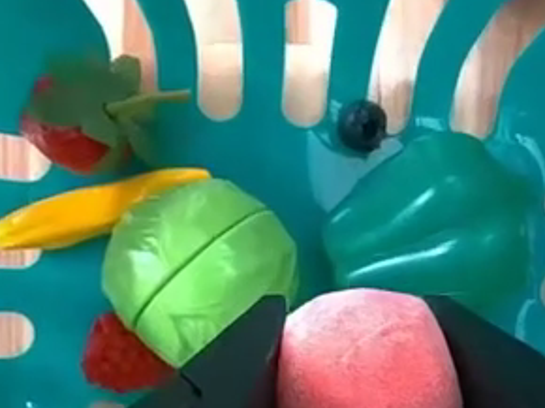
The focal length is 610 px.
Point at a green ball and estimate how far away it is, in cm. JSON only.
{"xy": [202, 251], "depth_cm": 14.7}
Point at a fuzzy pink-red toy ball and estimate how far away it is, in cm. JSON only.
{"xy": [369, 382], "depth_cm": 7.9}
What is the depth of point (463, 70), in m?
0.175
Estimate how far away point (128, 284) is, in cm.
15.0
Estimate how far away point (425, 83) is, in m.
0.177
